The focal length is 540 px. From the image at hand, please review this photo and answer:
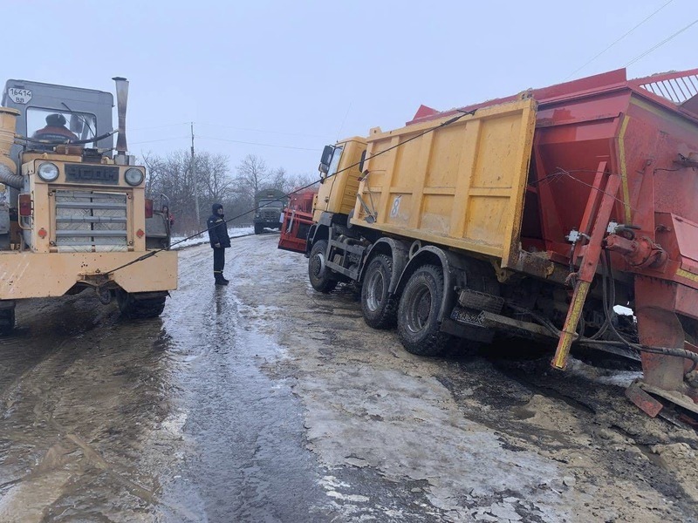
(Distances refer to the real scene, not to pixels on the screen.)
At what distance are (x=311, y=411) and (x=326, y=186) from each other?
272 inches

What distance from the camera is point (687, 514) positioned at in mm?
3045

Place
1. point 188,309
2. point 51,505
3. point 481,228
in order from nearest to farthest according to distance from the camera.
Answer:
point 51,505 < point 481,228 < point 188,309

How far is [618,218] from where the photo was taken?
4.77 meters

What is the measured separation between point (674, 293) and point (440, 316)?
211 cm

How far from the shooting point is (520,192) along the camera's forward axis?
199 inches

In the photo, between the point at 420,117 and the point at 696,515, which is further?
the point at 420,117

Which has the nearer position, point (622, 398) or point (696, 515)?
point (696, 515)

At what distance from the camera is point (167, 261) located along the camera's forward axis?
22.3 ft

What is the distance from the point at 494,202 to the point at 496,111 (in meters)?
0.95

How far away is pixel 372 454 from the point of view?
11.6 ft

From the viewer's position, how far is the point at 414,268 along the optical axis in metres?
6.63

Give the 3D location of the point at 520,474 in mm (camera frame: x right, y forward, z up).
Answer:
(1064, 3373, -1324)

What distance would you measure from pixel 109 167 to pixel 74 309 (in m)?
2.73

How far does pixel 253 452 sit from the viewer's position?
11.7ft

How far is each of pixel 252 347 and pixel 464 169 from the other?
3.06m

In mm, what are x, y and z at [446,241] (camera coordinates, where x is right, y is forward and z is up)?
(1081, 6039, 228)

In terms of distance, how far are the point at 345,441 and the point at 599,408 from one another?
7.86ft

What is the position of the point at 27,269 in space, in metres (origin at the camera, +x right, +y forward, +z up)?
(-3.48, 5.88, -0.09)

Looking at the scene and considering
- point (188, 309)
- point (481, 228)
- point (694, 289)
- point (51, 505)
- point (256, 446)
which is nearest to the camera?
point (51, 505)

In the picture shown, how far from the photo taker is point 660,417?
4.34 meters

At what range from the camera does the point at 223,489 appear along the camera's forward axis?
10.1ft
